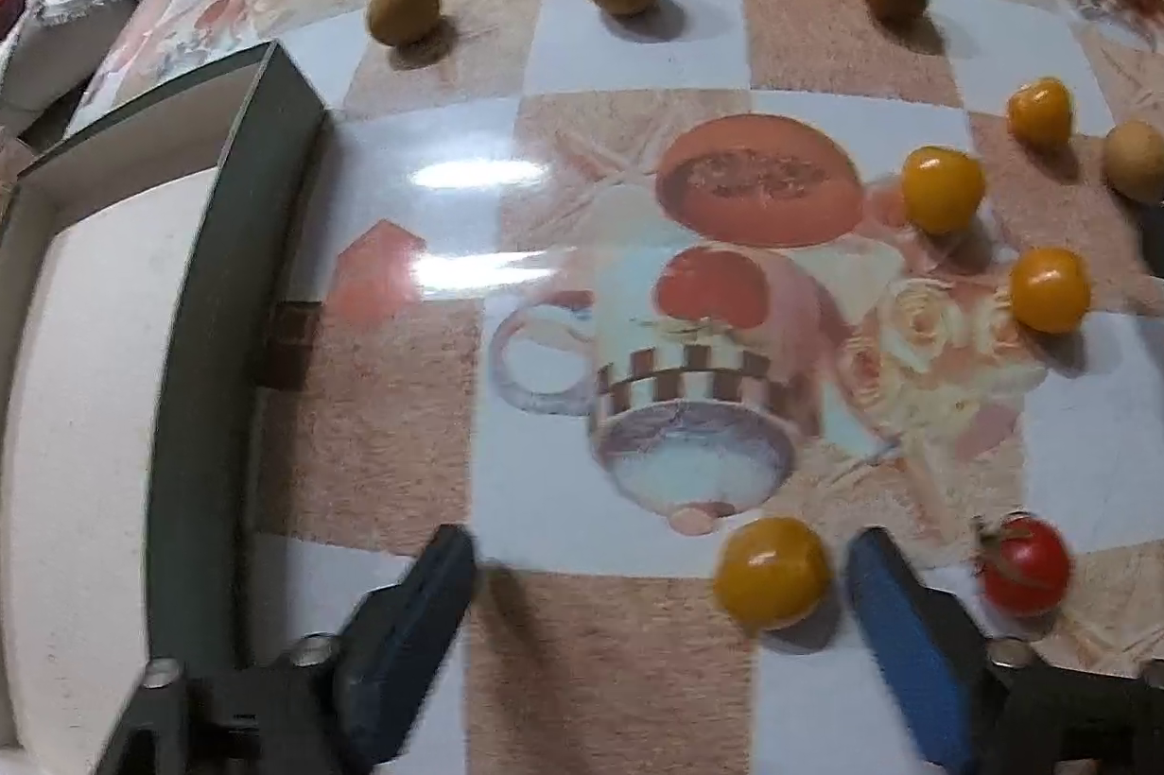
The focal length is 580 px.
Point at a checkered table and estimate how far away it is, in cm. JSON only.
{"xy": [616, 44], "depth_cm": 15.7}
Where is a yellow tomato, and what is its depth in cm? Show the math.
Position in the image: (772, 571)
Edges: (715, 601), (825, 547)
Size in the image = √((825 - 715)² + (601 - 547)²) = 123 px
Actual size ≈ 2.4 cm
Distance from the camera = focal length · actual size / size in the image = 580 · 2.4 / 123 = 11.3 cm
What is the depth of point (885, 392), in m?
0.128
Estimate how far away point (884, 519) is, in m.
0.121
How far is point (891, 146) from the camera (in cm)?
14.3
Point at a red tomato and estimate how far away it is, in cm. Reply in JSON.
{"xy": [1027, 566], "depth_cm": 10.0}
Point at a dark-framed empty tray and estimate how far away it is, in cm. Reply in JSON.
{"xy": [247, 262], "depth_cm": 13.0}
